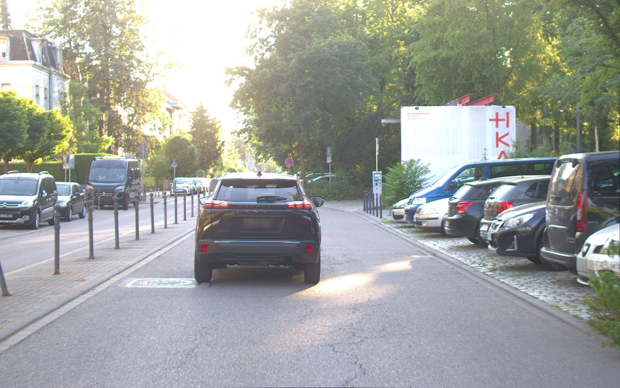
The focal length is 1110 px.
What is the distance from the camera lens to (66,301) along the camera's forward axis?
1301cm

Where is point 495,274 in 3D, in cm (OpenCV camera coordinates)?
(293, 130, 1729)

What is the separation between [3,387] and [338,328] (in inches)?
161

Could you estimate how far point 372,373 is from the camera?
8.71m

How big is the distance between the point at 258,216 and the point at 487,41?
117 ft

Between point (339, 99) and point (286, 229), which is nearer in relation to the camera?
point (286, 229)

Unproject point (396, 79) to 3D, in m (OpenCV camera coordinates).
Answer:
(6.33, -7.81, 78.75)

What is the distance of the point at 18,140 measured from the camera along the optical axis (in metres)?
56.6

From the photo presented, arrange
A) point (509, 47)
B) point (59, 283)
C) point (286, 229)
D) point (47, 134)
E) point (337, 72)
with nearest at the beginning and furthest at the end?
1. point (286, 229)
2. point (59, 283)
3. point (509, 47)
4. point (47, 134)
5. point (337, 72)

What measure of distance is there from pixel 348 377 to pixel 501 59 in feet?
136

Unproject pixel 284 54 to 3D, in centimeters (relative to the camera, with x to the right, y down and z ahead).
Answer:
(-167, -961, 7929)

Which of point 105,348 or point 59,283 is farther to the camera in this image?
point 59,283

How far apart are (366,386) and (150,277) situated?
8.66 meters

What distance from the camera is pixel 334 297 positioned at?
1394 centimetres

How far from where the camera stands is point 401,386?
26.8 feet

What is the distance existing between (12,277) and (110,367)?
8.59m

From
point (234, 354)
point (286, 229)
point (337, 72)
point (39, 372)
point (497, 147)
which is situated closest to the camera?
point (39, 372)

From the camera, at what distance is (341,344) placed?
10212 mm

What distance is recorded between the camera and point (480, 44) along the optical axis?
159 feet

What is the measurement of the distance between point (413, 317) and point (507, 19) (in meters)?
39.5

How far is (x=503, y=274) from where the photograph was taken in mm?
17222

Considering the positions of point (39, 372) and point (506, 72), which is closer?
point (39, 372)

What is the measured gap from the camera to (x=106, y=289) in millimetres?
14664
